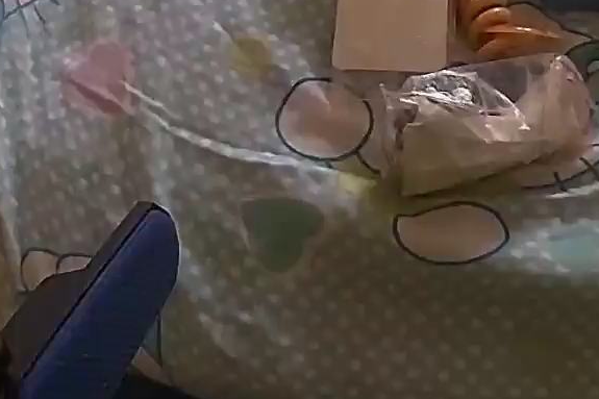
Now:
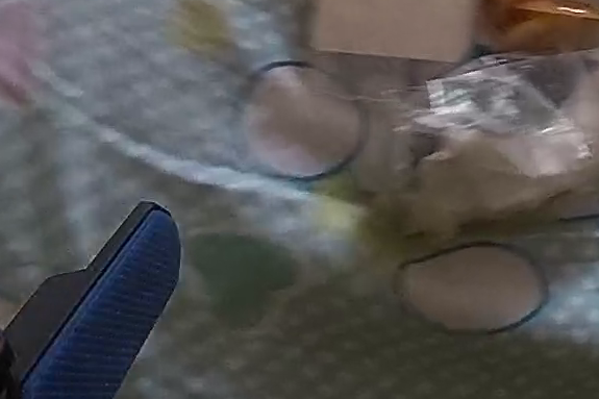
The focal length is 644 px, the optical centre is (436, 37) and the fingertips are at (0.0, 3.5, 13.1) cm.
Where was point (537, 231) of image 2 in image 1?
[503, 196]
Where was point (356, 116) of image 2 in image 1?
[365, 114]
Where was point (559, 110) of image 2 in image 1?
[510, 101]
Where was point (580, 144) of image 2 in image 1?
[523, 120]
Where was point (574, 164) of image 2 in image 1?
[518, 134]
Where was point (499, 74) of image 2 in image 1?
[462, 73]
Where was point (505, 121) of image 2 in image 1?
[464, 103]
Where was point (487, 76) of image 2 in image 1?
[452, 74]
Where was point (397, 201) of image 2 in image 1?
[393, 169]
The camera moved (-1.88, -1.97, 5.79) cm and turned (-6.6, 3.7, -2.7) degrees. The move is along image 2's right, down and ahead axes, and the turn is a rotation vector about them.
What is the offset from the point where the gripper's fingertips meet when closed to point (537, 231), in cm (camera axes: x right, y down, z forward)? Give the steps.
Match in image 1: (503, 196)
Lens distortion: small
With the camera's turn undone = (503, 196) rotated by (6.6, -3.7, 2.7) degrees = (455, 121)
Disparity in y = 121 - 231 = -110 px
Pixels from centre = 121 - 37 = 84 px
Depth = (focal length * move down - pixels from centre * move ahead) / disparity = (644 * (-1.97) - 84 * 5.79) / (-110) = (-1268.68 - 486.36) / (-110) = -1755.04 / (-110) = 16.0 cm
Right of the camera ~ 2.6 cm
Down from the camera ~ 5.0 cm
Offset = (right, down, depth) - fingertips = (2.6, 5.0, 16.0) - (0.0, 3.5, 13.1) = (2.6, 1.5, 2.9) cm
Between the fingers? no
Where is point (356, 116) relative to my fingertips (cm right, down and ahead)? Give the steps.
Match in image 1: (365, 114)
Lens distortion: small
With the camera's turn undone = (365, 114) rotated by (6.6, -3.7, 2.7) degrees = (321, 35)
Disparity in y = 35 - 116 = -81 px
Pixels from centre = 35 - 37 = -2 px
Depth = (focal length * move down - pixels from centre * move ahead) / disparity = (644 * (-1.97) - (-2) * 5.79) / (-81) = (-1268.68 - (-11.58)) / (-81) = -1257.1 / (-81) = 15.5 cm
Right of the camera = (x - centre x) * depth / focal length = (356 - 436) * 15.5 / 644 = -1.9 cm
Down from the camera = (y - centre y) * depth / focal length = (116 - 37) * 15.5 / 644 = 1.9 cm
Offset = (right, down, depth) - fingertips = (-1.9, 1.9, 15.5) - (0.0, 3.5, 13.1) = (-1.9, -1.6, 2.4) cm
Between the fingers? no
